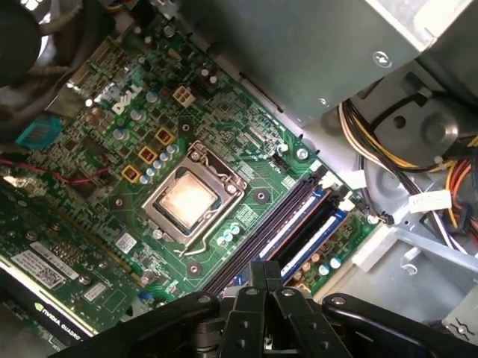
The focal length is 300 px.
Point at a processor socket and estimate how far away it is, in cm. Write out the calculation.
Pixel: (186, 200)
Edges: (166, 233), (224, 161)
Apparent span = √((224 - 166)² + (233 - 161)²) = 92 px
True span ≈ 6.7 cm
Depth = focal length · true span / apparent span = 300 · 6.7 / 92 = 21.8 cm
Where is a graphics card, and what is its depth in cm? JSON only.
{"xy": [44, 276], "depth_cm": 15.6}
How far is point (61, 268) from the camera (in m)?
0.17
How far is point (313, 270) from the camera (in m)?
0.22
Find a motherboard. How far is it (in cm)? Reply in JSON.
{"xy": [224, 127], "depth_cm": 21.7}
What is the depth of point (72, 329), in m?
0.15
